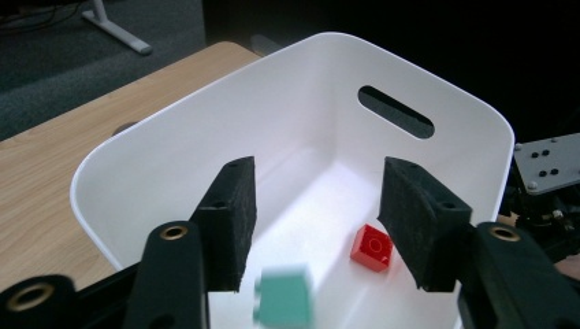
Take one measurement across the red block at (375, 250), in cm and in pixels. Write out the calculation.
True span ≈ 3.5 cm
Edge pixels: (355, 240), (390, 257)
Span in pixels = √((390 − 355)² + (257 − 240)²) = 39 px
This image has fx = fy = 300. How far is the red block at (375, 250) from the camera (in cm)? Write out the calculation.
Distance = focal length × true span / span in pixels = 300 × 3.5 / 39 = 26.9 cm
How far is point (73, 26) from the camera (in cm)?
154.2
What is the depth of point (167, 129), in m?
0.180
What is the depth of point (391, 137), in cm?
30.6
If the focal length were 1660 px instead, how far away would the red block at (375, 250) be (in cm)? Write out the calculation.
Distance = focal length × true span / span in pixels = 1660 × 3.5 / 39 = 149.0 cm
